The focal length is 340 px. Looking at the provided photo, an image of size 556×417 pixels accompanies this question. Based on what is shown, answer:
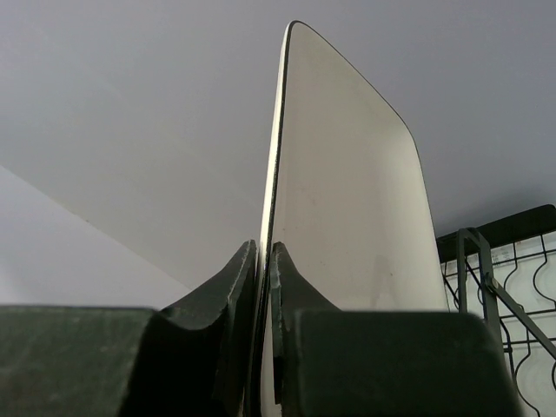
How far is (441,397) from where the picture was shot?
29 millimetres

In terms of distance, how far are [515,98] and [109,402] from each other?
47.0 cm

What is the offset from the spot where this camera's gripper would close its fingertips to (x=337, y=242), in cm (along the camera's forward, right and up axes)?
(6.5, 4.3, -0.2)

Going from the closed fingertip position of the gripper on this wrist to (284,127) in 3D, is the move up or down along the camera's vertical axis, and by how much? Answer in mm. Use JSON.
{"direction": "up", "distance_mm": 68}

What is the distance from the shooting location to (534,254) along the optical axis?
468 mm

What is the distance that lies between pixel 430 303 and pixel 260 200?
408mm

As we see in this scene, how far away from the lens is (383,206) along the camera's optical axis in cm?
25.8

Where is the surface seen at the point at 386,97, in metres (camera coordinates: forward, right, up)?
(0.421, 0.134, 0.144)

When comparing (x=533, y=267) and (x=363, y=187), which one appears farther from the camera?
(x=533, y=267)

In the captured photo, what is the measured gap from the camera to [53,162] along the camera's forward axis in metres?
0.679

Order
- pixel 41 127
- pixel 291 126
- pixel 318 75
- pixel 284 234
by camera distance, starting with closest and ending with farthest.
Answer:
pixel 284 234 → pixel 291 126 → pixel 318 75 → pixel 41 127

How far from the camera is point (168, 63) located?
47.3cm

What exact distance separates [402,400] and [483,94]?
0.447 m

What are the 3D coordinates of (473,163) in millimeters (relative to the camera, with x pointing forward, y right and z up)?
(450, 261, 67)

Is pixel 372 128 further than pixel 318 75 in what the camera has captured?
Yes

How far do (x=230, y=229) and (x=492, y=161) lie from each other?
46.5 centimetres

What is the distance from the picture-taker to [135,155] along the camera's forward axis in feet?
2.012

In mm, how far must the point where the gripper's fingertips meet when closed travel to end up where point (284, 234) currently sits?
37

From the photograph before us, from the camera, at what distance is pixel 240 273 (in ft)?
0.348

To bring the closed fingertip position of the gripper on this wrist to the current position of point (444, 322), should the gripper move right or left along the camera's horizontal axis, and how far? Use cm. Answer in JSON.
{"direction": "right", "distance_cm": 2.3}

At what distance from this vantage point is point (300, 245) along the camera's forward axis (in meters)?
0.191

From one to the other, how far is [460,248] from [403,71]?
0.798ft

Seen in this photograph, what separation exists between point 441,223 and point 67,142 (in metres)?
0.680

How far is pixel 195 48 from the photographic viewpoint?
44.8 cm

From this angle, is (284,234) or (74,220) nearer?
(284,234)

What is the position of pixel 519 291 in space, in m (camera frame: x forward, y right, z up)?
(0.453, 0.326, -0.105)

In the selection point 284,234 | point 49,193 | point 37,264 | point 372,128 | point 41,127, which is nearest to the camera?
point 284,234
